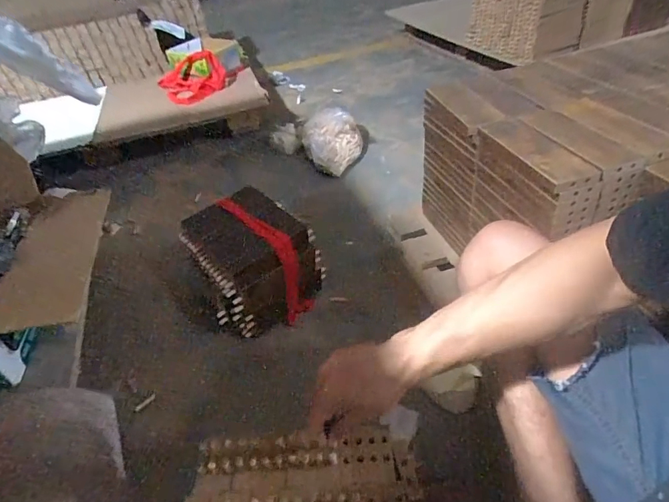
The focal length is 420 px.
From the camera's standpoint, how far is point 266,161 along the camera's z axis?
146.0 centimetres

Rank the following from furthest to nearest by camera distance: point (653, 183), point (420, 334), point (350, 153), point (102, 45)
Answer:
point (102, 45) → point (350, 153) → point (653, 183) → point (420, 334)

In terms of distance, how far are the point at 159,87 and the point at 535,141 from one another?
1.694m

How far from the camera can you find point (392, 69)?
2263mm

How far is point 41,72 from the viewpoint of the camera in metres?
0.316

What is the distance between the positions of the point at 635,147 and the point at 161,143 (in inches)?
50.37

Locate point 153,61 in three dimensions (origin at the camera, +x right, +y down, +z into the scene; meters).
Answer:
(-0.744, -0.780, 1.734)

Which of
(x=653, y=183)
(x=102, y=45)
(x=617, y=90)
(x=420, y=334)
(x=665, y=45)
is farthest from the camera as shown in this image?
(x=102, y=45)

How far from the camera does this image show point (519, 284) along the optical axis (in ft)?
1.299

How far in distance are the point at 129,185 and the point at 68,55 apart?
2.205 feet

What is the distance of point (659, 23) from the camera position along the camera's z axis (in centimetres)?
156.3

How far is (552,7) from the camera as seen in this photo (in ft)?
4.537

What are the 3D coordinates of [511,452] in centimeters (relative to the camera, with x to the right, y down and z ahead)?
(21.4, 24.3, 51.0)

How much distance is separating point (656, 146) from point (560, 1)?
3.629ft

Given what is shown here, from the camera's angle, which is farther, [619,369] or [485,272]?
[485,272]

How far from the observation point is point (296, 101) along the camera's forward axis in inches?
75.01

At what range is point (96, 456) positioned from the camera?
65.8 centimetres

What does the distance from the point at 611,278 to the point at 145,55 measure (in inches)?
73.36

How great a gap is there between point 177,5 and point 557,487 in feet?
6.710

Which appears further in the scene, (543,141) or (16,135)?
(16,135)

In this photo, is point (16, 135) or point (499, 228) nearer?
point (499, 228)

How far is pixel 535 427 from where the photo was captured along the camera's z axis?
50.5cm

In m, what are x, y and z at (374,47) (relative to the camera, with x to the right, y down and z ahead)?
(0.229, -1.154, 2.389)
